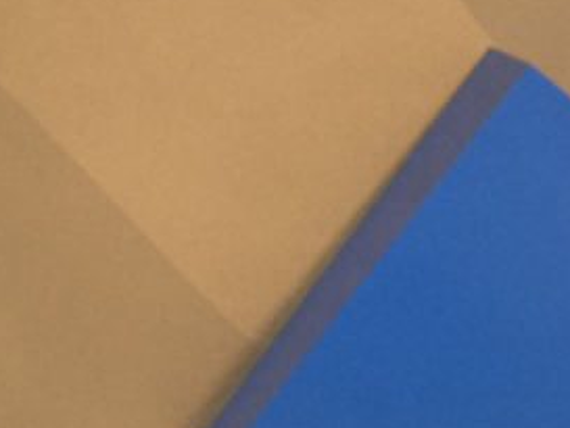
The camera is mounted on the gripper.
> Which object has the greater depth, the spot at pixel (x=88, y=251) or the block at (x=441, y=381)?
the spot at pixel (x=88, y=251)
> What is the distance between the camera and the spot at pixel (x=126, y=117)?
104 mm
> Checking: how far is the spot at pixel (x=76, y=122) from my camera right now?
105 mm
> In this picture, how far from the camera is the spot at pixel (x=560, y=21)?
89 mm
> Not the pixel distance, the real one: how far is the spot at pixel (x=76, y=122) from the block at (x=441, y=381)?
68 mm
